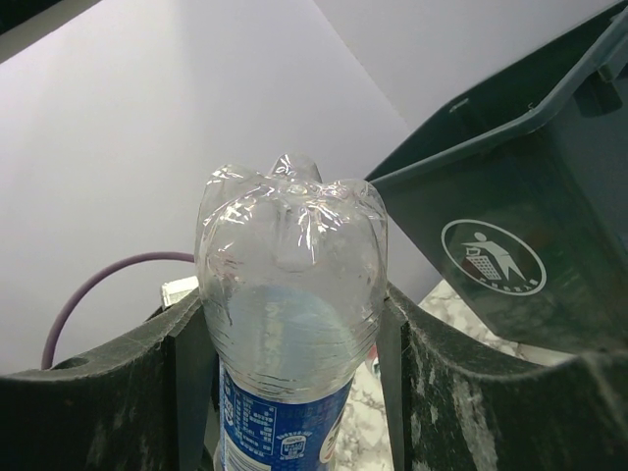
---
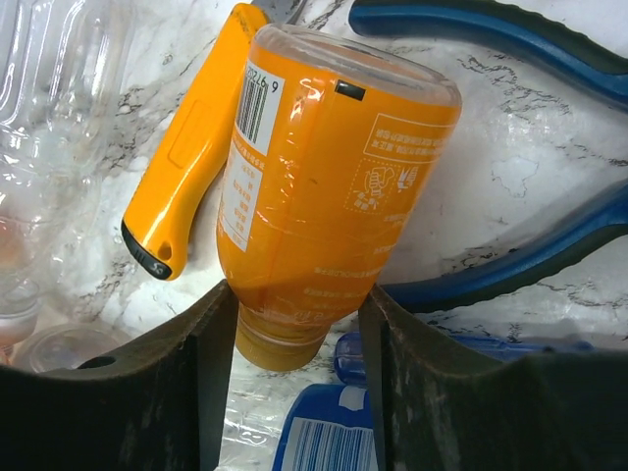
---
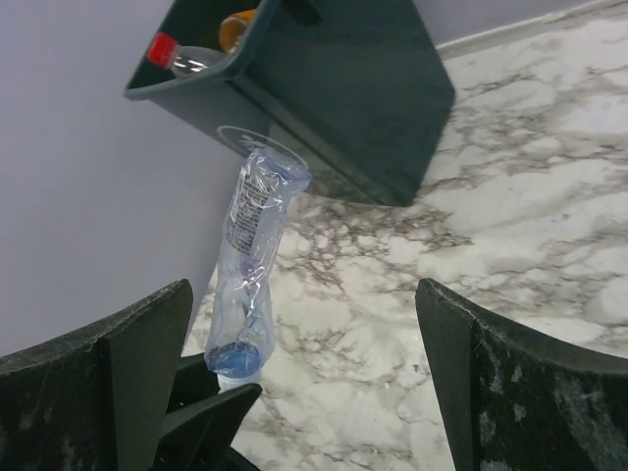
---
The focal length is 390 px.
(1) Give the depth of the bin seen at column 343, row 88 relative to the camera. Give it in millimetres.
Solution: 413
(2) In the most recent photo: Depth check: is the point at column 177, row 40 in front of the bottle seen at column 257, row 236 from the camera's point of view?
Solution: no
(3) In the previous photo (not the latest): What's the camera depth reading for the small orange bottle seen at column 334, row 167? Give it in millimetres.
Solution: 94
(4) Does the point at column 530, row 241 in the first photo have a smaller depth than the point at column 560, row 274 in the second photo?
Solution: no
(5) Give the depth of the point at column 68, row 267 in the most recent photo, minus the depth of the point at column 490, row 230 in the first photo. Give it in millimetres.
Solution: 248
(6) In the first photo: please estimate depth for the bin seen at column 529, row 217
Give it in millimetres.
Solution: 383
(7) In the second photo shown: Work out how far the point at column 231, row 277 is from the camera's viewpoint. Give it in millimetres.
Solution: 123
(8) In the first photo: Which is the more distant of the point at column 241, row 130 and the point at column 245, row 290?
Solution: point at column 241, row 130
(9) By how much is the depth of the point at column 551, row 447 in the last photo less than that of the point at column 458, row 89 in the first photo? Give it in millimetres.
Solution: 680
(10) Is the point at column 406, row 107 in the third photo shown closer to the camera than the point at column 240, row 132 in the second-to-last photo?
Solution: no
